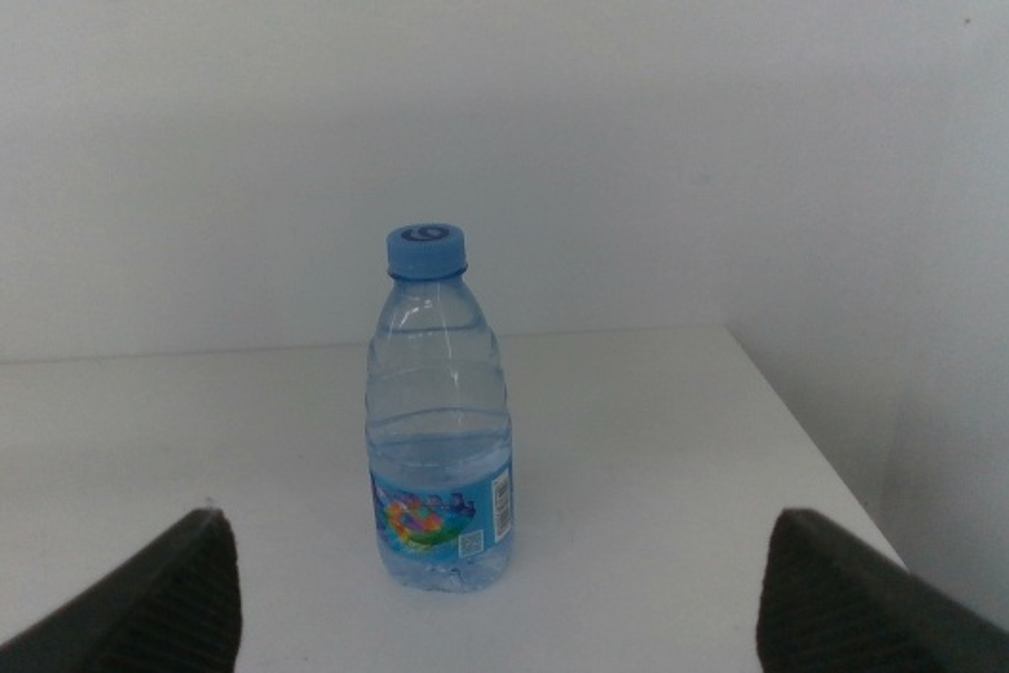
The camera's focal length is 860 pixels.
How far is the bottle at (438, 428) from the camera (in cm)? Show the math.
Actual size: about 16.5 cm
Endpoints: (433, 224), (442, 589)
Size in the image = sqrt((442 - 433)^2 + (589 - 224)^2) = 365 px
Depth = focal length * actual size / size in the image = 860 * 16.5 / 365 = 38.9 cm
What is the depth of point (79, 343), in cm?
66.6
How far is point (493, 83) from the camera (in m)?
0.586
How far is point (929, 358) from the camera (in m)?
0.640
